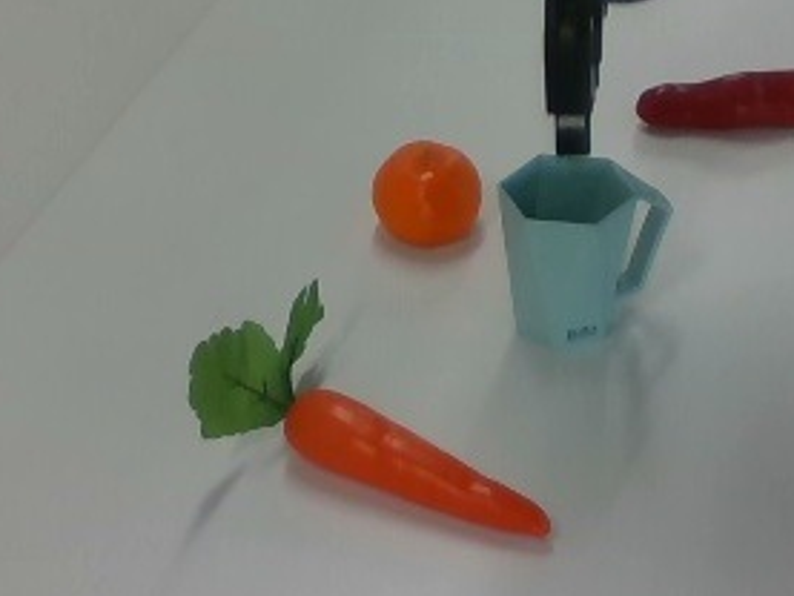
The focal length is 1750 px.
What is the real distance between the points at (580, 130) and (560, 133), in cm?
1.2
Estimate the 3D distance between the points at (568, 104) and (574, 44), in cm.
4.3
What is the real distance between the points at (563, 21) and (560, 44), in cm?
1.7
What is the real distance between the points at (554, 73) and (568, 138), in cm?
6.1
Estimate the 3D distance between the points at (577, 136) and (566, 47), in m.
0.076
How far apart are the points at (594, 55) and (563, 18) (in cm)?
3.9
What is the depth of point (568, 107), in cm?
103.3
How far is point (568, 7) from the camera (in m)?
1.026
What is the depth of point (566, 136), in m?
1.065
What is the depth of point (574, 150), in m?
1.070
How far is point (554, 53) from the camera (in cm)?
101.0
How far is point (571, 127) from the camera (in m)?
1.062
